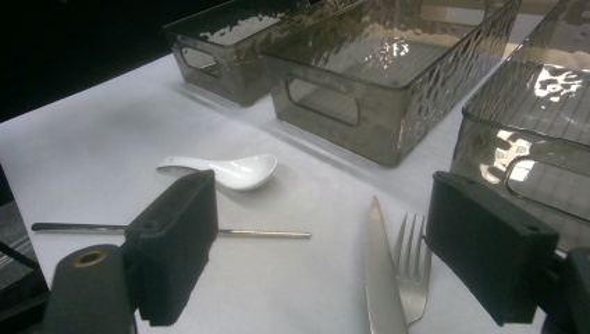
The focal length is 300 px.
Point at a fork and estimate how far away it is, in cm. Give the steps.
Pixel: (412, 279)
Opposite edges: (397, 268), (429, 268)
Span in the image = 429 - 397 = 32 px
True span ≈ 1.9 cm
Depth = focal length * true span / span in the image = 300 * 1.9 / 32 = 17.8 cm
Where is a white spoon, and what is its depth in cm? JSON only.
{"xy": [242, 174], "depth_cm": 27.4}
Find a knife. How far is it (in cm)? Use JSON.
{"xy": [384, 301], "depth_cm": 16.9}
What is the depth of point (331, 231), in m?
0.220
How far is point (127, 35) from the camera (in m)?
0.576
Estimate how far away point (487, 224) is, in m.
0.074
